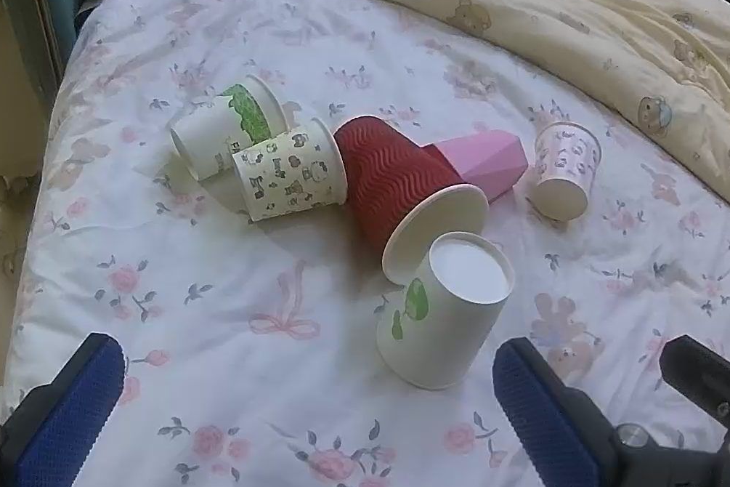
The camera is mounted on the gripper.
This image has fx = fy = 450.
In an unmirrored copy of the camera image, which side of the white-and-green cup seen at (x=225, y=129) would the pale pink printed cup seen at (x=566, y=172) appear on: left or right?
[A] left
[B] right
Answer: B
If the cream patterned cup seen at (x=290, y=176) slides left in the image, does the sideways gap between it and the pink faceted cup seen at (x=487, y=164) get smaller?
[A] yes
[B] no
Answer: B
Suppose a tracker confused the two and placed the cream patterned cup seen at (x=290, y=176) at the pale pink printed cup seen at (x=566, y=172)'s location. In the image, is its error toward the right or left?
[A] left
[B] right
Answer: B
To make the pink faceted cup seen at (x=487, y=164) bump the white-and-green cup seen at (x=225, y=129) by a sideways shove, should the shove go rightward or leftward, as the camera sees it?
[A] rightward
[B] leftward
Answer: B
